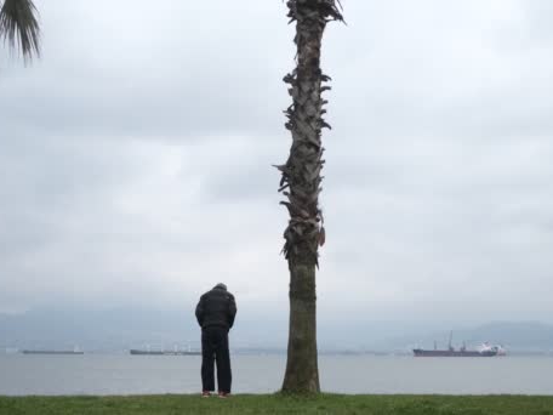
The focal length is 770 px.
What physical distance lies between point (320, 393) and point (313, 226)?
9.10 ft

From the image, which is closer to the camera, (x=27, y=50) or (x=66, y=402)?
(x=66, y=402)

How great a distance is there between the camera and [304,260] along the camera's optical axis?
42.2ft

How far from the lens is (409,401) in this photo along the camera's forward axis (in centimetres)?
1209

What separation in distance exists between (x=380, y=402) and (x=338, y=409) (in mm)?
1290

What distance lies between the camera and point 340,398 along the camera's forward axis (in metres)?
12.2

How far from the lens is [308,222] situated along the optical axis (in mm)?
12819

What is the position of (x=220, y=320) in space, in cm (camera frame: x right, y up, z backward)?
(-97, -196, -1330)

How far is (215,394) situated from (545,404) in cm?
532

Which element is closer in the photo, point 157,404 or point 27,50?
point 157,404

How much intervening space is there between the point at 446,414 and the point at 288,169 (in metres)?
4.99

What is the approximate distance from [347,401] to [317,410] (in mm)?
1507

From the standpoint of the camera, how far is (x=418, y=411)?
10278 millimetres

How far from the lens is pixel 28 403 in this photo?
11.8m

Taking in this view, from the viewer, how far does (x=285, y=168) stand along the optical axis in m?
13.1

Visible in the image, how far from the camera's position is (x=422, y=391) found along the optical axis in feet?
174

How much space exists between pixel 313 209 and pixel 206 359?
10.5 feet

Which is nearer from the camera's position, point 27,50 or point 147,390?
point 27,50

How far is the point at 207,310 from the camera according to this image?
13408mm

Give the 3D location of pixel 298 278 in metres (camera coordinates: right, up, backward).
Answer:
(0.37, -1.18, -12.80)

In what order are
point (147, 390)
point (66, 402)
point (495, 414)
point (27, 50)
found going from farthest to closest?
point (147, 390) → point (27, 50) → point (66, 402) → point (495, 414)

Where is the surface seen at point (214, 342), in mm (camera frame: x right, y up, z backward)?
(-1078, -2334, -13291)

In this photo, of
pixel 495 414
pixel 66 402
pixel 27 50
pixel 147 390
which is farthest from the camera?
pixel 147 390
